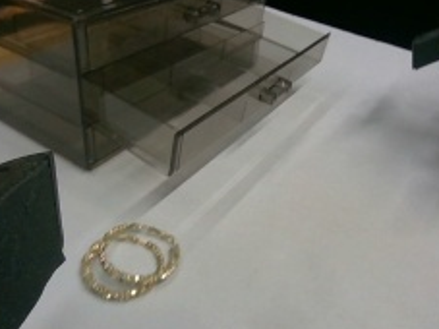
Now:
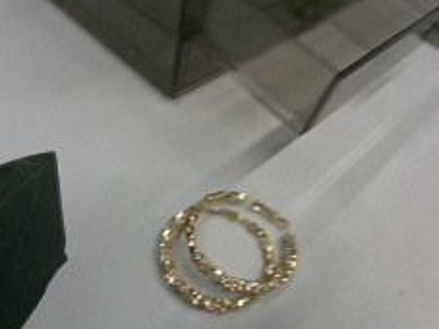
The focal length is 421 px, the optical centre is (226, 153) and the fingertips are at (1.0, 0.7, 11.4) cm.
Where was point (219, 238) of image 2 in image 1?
[126, 255]
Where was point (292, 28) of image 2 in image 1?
[177, 108]
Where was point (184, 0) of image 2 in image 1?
[82, 103]
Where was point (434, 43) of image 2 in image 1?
[267, 102]
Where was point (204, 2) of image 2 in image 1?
[95, 102]
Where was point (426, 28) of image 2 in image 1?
[257, 92]
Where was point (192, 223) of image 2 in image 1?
[103, 247]
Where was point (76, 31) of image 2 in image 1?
[14, 135]
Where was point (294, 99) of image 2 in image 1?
[167, 156]
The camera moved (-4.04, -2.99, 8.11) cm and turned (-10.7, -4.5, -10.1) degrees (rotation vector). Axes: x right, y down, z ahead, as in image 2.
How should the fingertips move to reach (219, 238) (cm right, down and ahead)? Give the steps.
Match in image 1: (126, 255)
Lens distortion: small
Corrected for the turn = (126, 255) rotated by (10.7, 4.5, 10.1) degrees = (153, 159)
Parallax in y = 159 − 238 = -79 px
Pixels from centre = 159 − 153 = 6 px
Depth = (focal length × move down − pixels from centre × move ahead) / parallax = (421 × (-2.99) − 6 × 8.11) / (-79) = (-1258.79 − 48.66) / (-79) = -1307.45 / (-79) = 16.6 cm
Right of the camera = (x − centre x) × depth / focal length = (219 − 226) × 16.6 / 421 = -0.3 cm
Down from the camera = (y − centre y) × depth / focal length = (238 − 153) × 16.6 / 421 = 3.4 cm
From the fingertips = (right, down, depth) − fingertips = (-0.3, 3.4, 16.6) − (1.0, 0.7, 11.4) = (-1.3, 2.7, 5.2) cm
Is that point where the fingertips would close? no
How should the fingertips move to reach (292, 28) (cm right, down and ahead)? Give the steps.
Match in image 1: (177, 108)
Lens distortion: small
Corrected for the turn = (177, 108) rotated by (10.7, 4.5, 10.1) degrees = (225, 21)
Parallax in x = 225 − 292 = -67 px
Pixels from centre = 225 − 226 = -1 px
Depth = (focal length × move right − pixels from centre × move ahead) / parallax = (421 × (-4.04) − (-1) × 8.11) / (-67) = (-1700.84 − (-8.11)) / (-67) = -1692.73 / (-67) = 25.3 cm
Right of the camera = (x − centre x) × depth / focal length = (292 − 226) × 25.3 / 421 = 4.0 cm
Down from the camera = (y − centre y) × depth / focal length = (28 − 153) × 25.3 / 421 = -7.5 cm
From the fingertips = (right, down, depth) − fingertips = (4.0, -7.5, 25.3) − (1.0, 0.7, 11.4) = (3.0, -8.2, 13.9) cm
Is that point where the fingertips would close? no
